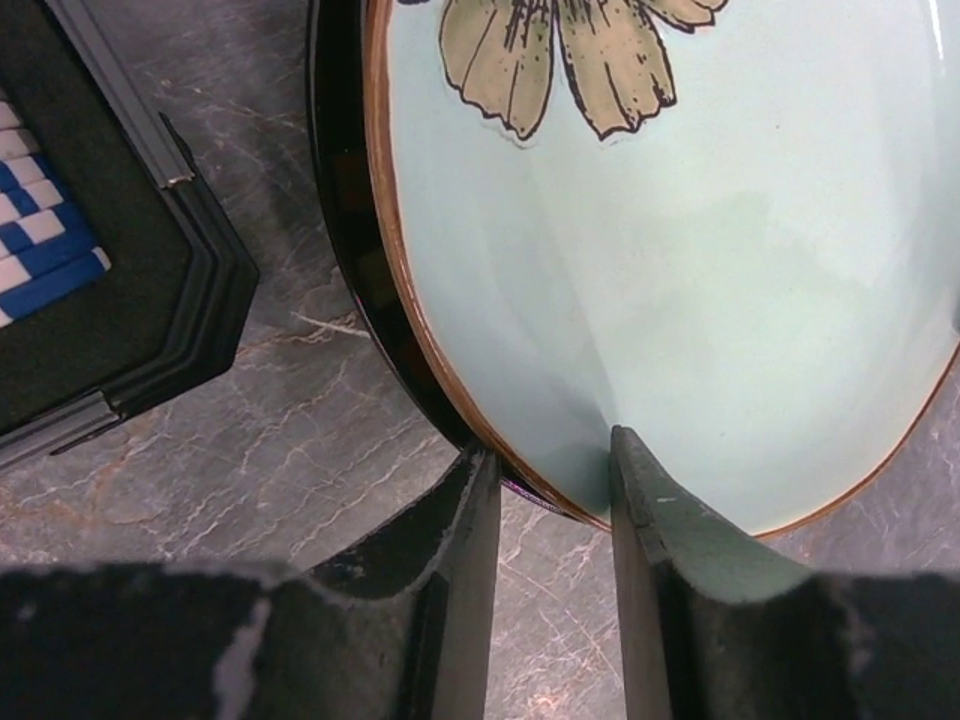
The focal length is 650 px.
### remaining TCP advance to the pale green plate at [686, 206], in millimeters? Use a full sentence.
The axial distance from the jaws to the pale green plate at [686, 206] is 57 mm.

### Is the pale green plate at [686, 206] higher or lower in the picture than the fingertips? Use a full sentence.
The pale green plate at [686, 206] is higher in the picture.

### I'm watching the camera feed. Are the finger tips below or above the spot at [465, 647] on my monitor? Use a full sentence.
In the 2D image, the finger tips are above the spot at [465, 647].

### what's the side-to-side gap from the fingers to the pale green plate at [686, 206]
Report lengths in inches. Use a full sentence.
To line the gripper up with the pale green plate at [686, 206], it needs to move 1.3 in right.

